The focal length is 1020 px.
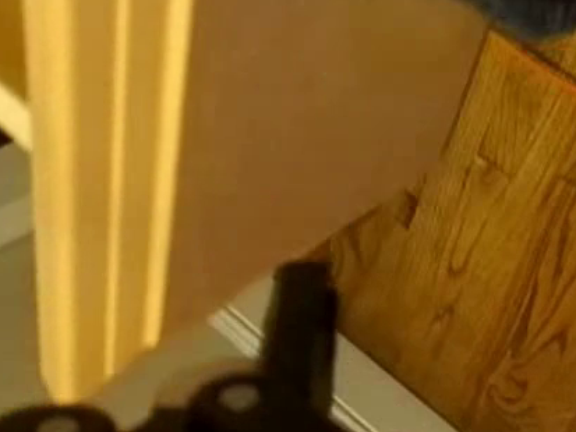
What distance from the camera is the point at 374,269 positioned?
5.305ft

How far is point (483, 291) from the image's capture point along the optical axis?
4.789 feet

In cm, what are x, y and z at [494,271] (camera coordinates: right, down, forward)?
(29.2, 7.8, 142.4)

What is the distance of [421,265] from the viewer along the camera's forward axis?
60.27 inches

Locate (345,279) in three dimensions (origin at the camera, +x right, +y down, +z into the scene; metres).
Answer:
(0.096, 0.104, 1.684)

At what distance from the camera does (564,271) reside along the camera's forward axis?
132.9 cm

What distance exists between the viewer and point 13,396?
62.25 inches

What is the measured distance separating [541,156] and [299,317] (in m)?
1.183

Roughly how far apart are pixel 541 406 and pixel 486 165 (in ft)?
1.285

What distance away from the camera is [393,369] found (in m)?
1.705

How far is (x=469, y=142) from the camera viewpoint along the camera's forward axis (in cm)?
135.2

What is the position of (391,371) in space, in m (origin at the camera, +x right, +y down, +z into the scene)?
(0.174, 0.261, 1.706)

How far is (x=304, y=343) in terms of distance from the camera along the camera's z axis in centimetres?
13.1

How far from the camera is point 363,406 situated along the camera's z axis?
169.5 cm
